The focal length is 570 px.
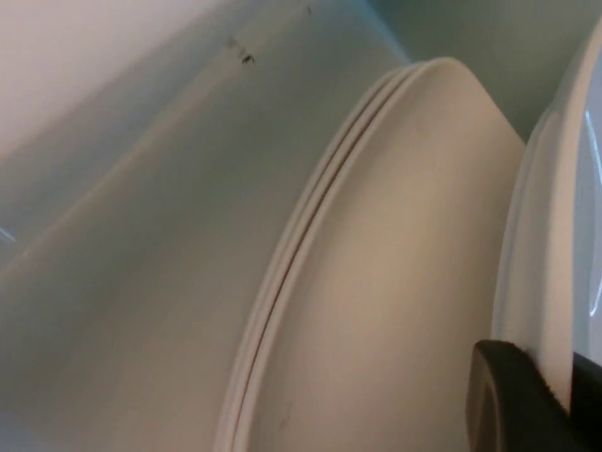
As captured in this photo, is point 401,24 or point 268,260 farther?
point 401,24

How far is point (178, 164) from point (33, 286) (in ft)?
0.230

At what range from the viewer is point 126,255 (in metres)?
0.201

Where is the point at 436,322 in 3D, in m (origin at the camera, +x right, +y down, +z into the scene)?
(0.058, 0.041, 0.239)

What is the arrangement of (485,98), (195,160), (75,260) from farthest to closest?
(485,98) → (195,160) → (75,260)

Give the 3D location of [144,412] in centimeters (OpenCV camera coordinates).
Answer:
(-5.2, 6.2, 18.9)

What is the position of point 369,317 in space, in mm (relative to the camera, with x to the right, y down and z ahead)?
(26, 35, 215)

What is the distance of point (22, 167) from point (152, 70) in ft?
0.214

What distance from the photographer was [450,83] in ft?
0.872

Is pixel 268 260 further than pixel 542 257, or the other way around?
pixel 268 260

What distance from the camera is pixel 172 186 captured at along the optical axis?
0.219 metres

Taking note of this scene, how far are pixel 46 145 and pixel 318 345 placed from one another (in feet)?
0.378

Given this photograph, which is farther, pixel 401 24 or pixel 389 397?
pixel 401 24

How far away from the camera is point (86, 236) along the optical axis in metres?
0.194

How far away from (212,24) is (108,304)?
0.427ft

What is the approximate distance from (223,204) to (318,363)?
0.248 feet

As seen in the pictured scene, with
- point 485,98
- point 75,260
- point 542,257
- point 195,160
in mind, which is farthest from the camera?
point 485,98

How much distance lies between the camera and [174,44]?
0.235 meters

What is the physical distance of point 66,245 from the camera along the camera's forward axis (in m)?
0.190

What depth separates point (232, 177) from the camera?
23.6 cm

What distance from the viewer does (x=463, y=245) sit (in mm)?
257

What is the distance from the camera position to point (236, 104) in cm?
24.6
